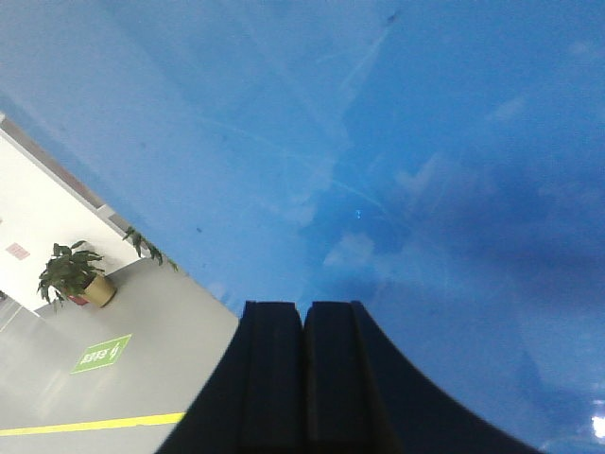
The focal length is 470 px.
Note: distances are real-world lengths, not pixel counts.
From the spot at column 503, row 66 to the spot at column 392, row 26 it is 1.0 inches.
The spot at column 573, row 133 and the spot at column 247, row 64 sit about 3.2 inches from each other.
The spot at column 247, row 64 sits 5.0 inches from the camera.
